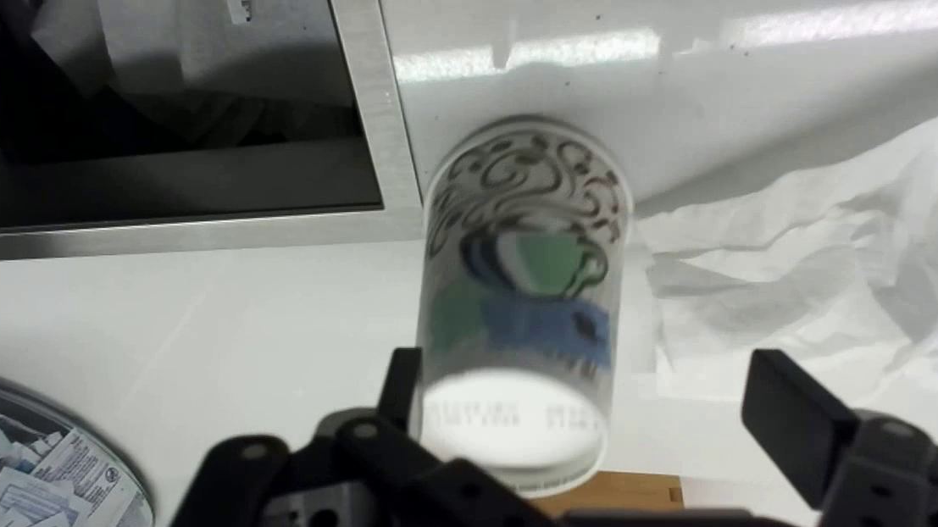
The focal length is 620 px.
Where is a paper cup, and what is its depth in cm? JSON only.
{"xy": [527, 200], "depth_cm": 21.2}
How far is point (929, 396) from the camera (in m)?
0.301
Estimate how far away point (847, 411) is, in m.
0.127
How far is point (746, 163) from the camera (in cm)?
23.9
